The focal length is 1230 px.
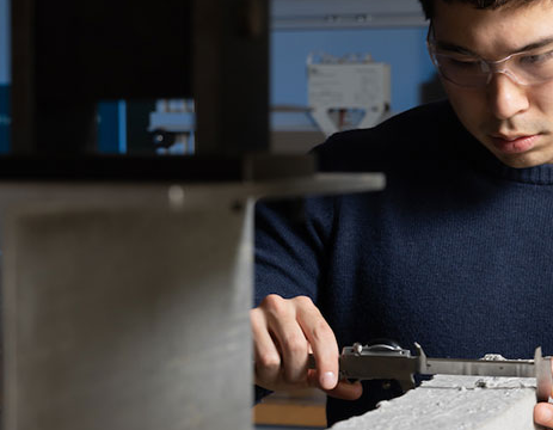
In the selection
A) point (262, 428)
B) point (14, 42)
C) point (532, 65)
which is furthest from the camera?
point (262, 428)

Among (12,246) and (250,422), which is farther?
(250,422)

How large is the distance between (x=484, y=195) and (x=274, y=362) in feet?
1.51

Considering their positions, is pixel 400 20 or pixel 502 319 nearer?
pixel 502 319

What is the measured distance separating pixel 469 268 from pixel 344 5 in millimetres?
2774

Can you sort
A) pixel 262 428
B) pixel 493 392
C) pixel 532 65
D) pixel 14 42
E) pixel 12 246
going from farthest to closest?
1. pixel 262 428
2. pixel 532 65
3. pixel 493 392
4. pixel 14 42
5. pixel 12 246

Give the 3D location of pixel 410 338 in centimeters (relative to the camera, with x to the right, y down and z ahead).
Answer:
(17, 16, 155)

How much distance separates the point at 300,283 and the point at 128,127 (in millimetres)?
1640

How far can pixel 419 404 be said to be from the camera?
1.01 m

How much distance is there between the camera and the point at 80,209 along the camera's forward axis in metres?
0.54

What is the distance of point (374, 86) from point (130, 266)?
3144 mm

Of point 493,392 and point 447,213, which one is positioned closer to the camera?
point 493,392

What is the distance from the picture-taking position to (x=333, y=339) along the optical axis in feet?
4.03

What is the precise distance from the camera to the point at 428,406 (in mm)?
1000

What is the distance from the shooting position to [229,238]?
2.28ft

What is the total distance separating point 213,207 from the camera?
67cm

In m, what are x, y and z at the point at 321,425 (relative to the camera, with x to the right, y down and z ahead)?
(0.10, 0.48, 2.79)

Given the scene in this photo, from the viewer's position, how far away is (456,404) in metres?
1.01

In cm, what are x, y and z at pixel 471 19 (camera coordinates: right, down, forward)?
(21, -21, 134)

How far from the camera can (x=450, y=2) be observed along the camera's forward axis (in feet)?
4.45

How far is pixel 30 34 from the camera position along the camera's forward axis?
603 mm

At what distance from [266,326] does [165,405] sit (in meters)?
0.62

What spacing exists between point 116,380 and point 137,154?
0.11 meters
